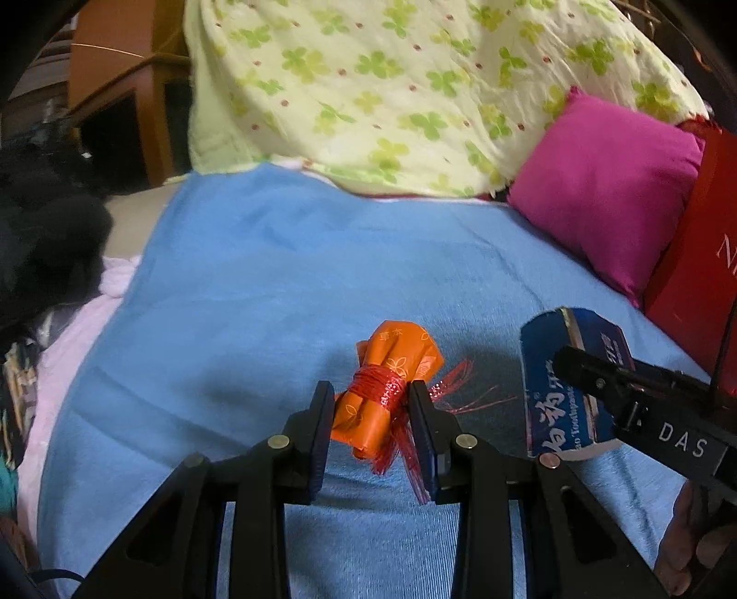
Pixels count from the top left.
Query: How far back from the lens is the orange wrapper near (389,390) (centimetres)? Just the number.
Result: 11.7
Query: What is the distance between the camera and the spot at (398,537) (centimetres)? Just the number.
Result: 12.6
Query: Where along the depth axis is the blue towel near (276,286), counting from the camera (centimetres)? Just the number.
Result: 29.7
